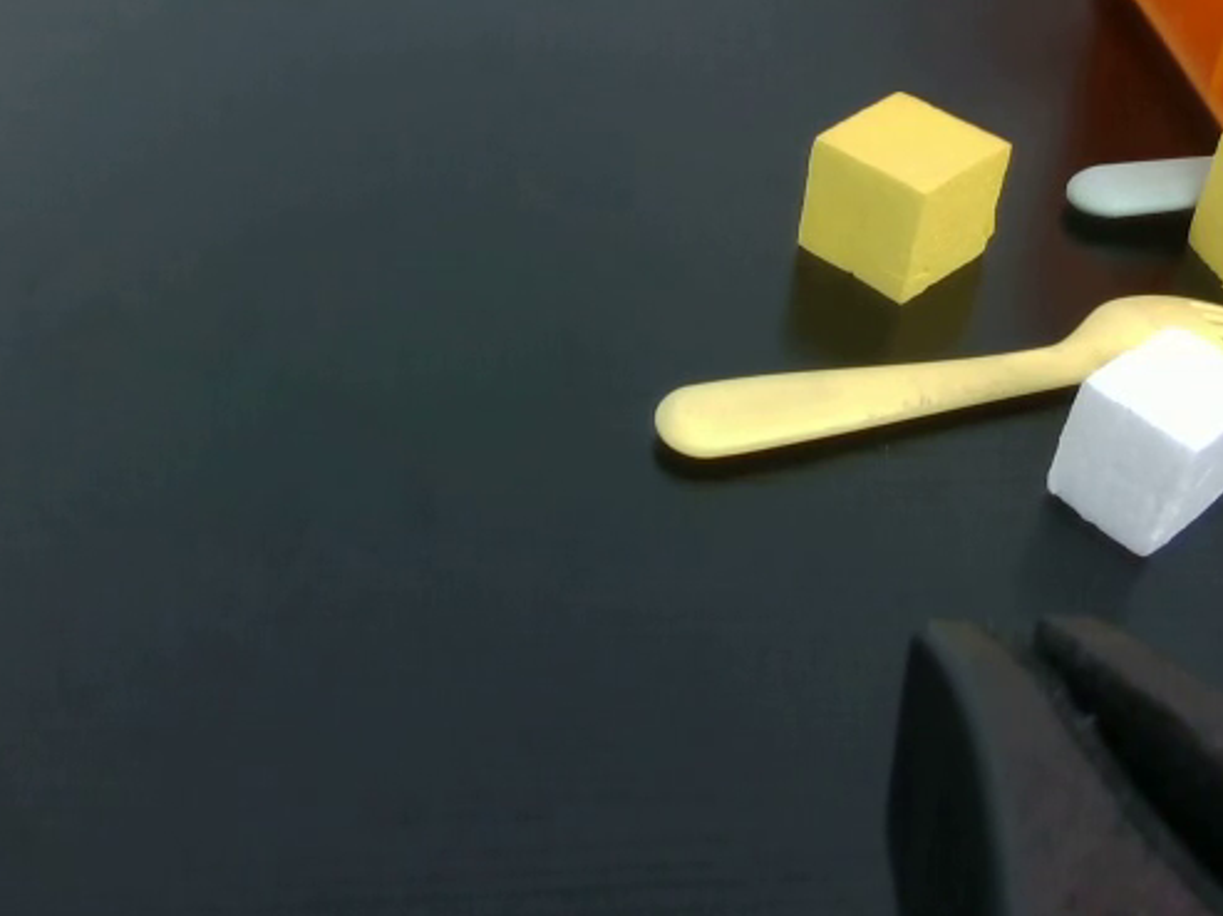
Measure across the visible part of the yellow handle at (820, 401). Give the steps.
True size ≈ 10.2 cm
Opposite edges: (658, 429), (1076, 359)
Size in the image = √((1076 - 658)² + (429 - 359)²) = 424 px
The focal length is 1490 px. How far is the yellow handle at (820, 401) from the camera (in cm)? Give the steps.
Depth = focal length · true size / size in the image = 1490 · 10.2 / 424 = 35.8 cm
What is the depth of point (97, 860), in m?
0.274
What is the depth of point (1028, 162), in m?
0.426
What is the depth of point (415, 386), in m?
0.365
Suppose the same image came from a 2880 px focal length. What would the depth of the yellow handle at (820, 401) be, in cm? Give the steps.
Depth = focal length · true size / size in the image = 2880 · 10.2 / 424 = 69.3 cm
